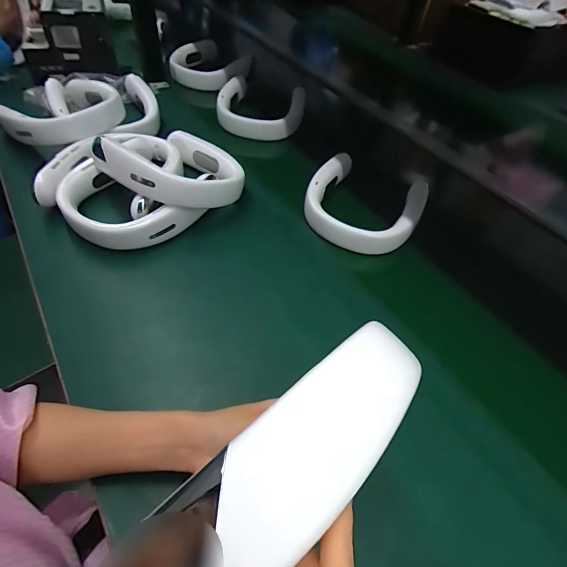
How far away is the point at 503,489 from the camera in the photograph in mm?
443

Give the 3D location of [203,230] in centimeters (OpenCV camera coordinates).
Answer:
(-12.3, -8.1, 55.7)

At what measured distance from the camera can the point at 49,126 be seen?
0.58 meters

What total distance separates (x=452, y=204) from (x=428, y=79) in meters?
0.61

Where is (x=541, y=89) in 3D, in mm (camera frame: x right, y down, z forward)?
(939, -707, 1316)

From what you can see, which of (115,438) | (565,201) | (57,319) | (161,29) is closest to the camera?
(115,438)

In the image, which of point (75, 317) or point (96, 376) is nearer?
point (96, 376)

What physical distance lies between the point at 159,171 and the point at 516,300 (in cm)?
164.3

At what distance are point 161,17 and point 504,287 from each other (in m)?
1.66

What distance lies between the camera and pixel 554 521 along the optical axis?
0.41 meters

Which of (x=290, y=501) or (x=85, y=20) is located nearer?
(x=290, y=501)

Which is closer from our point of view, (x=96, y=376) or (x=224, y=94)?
(x=96, y=376)

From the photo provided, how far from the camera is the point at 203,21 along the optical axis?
1555mm

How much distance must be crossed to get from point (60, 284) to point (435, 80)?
1.45 metres

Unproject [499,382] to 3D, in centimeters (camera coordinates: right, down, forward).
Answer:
(29.8, 13.6, 50.0)

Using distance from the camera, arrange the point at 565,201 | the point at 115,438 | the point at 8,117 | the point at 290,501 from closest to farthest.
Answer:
1. the point at 290,501
2. the point at 115,438
3. the point at 8,117
4. the point at 565,201

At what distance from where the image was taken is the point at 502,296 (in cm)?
163.8

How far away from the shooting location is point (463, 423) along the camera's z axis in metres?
0.49

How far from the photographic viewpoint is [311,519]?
14.4 centimetres

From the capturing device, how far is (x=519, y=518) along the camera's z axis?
421mm

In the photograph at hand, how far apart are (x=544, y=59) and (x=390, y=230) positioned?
1.13m

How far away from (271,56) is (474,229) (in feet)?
3.80

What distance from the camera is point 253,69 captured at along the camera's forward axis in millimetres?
1185
